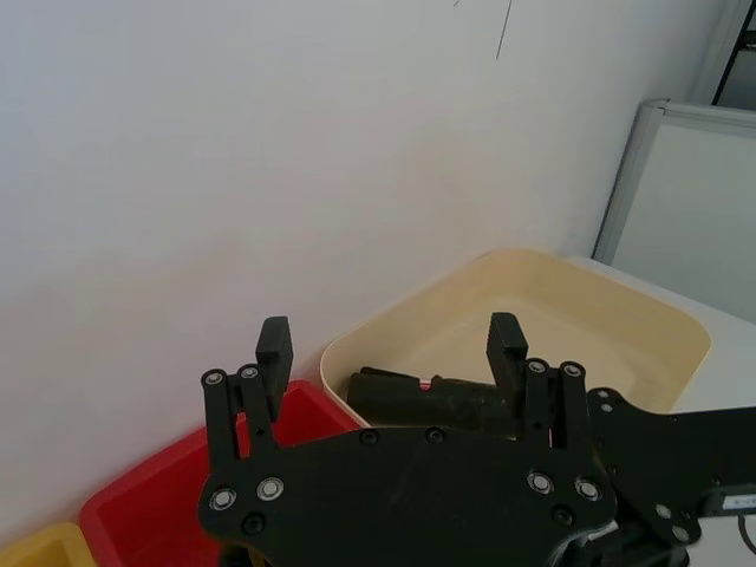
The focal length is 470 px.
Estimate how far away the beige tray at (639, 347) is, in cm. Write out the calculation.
Real size ≈ 35.8 cm
Edge pixels: (334, 341), (701, 326)
Size in the image = √((701 − 334)² + (341 − 326)²) = 367 px
Distance = focal length × real size ÷ size in the image = 470 × 35.8 ÷ 367 = 45.8 cm
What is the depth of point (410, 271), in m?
0.459
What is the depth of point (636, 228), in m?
0.800
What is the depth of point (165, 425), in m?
0.319
